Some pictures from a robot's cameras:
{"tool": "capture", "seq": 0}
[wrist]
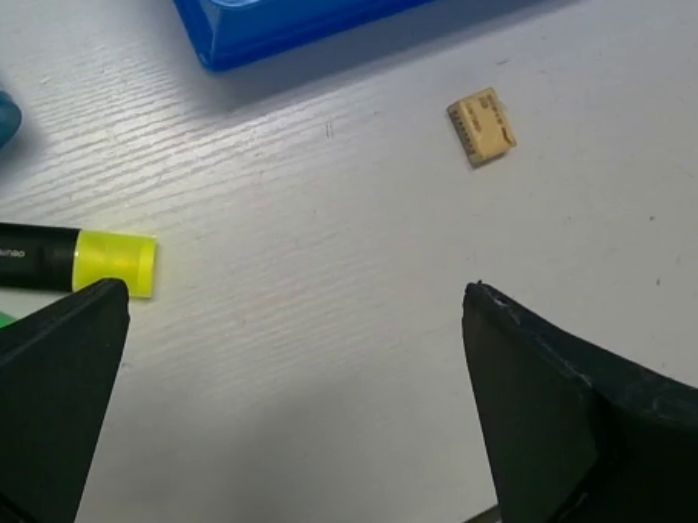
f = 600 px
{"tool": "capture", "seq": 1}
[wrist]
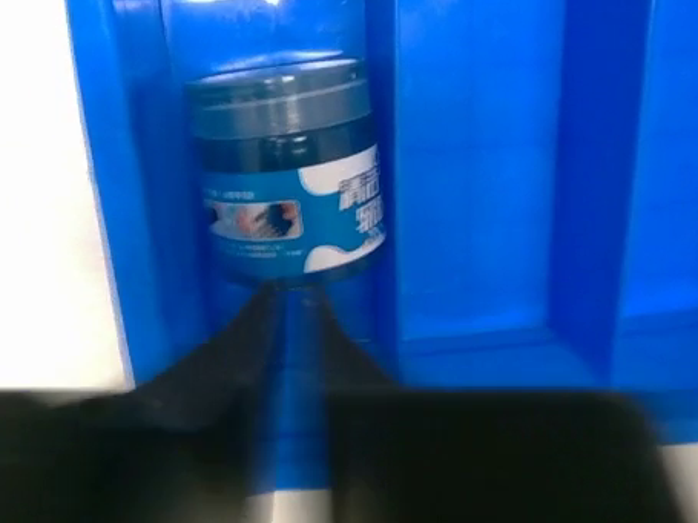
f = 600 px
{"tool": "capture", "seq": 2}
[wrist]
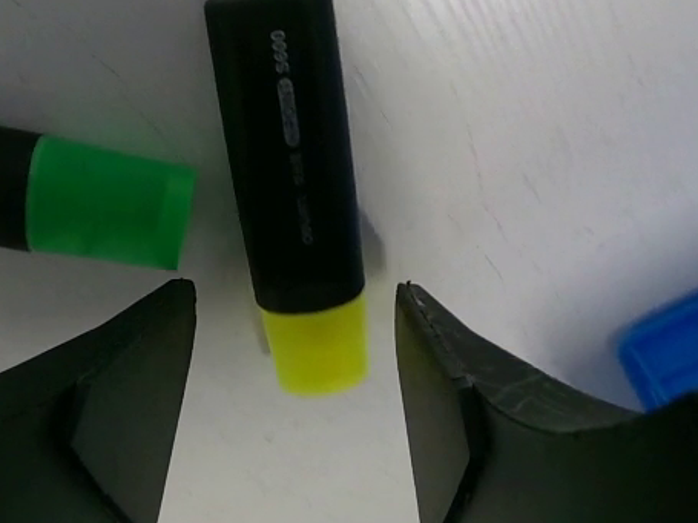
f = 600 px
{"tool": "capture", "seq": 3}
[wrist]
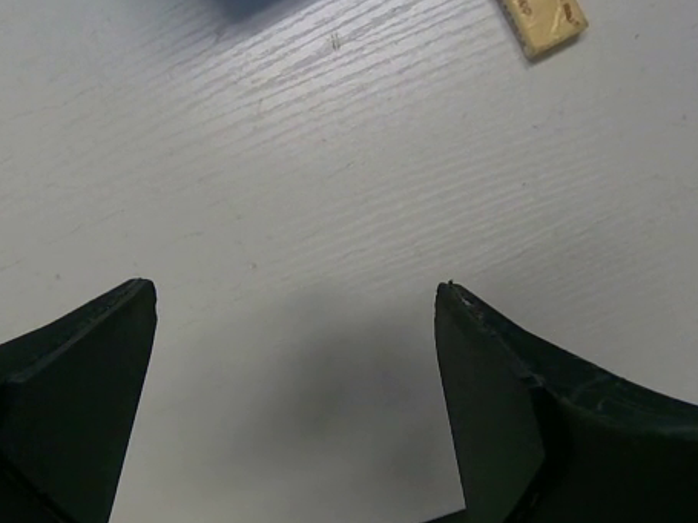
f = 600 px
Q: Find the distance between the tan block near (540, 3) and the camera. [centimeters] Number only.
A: 21.9
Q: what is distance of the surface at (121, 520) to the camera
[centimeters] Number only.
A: 28.3
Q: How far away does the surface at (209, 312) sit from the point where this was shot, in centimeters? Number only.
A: 26.2
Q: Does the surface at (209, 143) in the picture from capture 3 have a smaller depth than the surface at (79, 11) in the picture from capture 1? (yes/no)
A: No
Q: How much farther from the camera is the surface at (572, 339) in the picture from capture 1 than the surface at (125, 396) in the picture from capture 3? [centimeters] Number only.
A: 14.3
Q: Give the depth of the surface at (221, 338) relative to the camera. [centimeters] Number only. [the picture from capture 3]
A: 26.3
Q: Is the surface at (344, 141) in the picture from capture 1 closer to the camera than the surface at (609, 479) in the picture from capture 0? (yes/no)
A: No
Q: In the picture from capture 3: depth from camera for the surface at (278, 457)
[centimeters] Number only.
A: 27.1
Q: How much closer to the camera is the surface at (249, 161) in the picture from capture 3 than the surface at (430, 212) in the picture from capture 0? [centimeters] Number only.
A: 5.4
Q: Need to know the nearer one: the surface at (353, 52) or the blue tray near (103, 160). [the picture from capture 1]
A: blue tray near (103, 160)
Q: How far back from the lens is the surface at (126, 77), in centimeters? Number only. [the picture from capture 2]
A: 11.8
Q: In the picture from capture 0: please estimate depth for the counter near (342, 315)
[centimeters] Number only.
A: 29.0
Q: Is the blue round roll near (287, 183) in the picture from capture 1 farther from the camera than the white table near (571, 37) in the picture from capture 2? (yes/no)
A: Yes
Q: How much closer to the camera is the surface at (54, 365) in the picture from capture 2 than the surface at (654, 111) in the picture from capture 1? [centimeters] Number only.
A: 17.4
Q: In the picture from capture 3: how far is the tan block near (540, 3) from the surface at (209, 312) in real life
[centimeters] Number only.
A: 18.1
